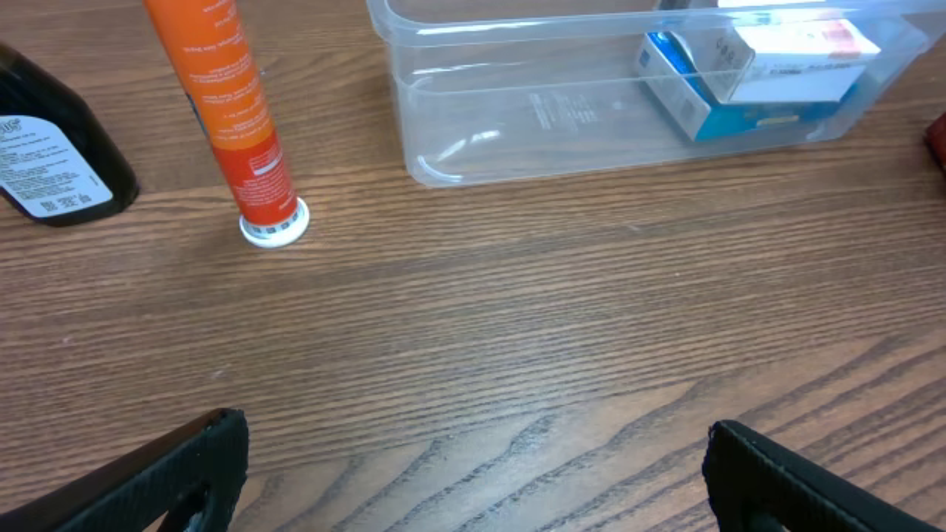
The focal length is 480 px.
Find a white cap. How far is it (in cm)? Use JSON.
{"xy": [277, 235], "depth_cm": 23.8}
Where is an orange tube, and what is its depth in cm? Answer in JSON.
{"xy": [198, 27], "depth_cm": 15.6}
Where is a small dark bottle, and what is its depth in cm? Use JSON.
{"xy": [67, 176], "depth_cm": 22.3}
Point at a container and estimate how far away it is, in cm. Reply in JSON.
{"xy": [526, 102], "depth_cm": 23.0}
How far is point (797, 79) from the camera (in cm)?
25.7
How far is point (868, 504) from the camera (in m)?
0.062
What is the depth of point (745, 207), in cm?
27.7
